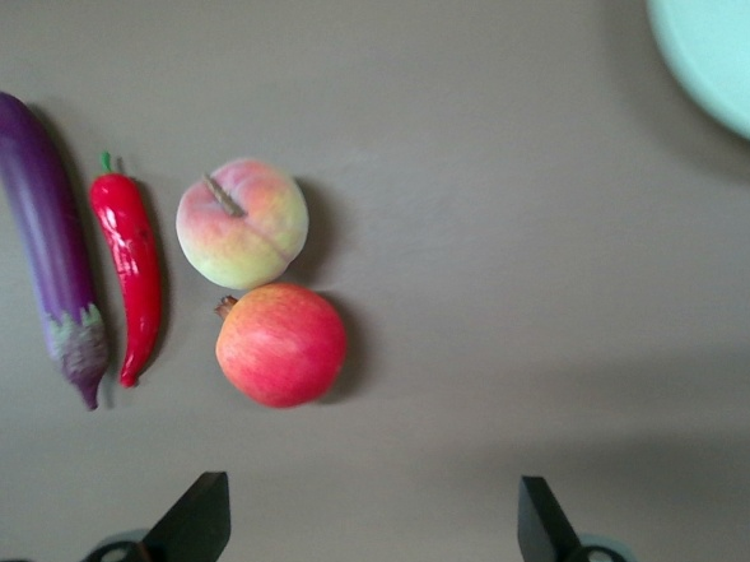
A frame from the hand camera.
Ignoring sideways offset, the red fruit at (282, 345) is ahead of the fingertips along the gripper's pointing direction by 4.6 inches.
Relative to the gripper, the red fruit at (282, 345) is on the left.
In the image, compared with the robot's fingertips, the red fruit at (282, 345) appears higher.
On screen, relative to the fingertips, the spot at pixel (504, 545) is lower.
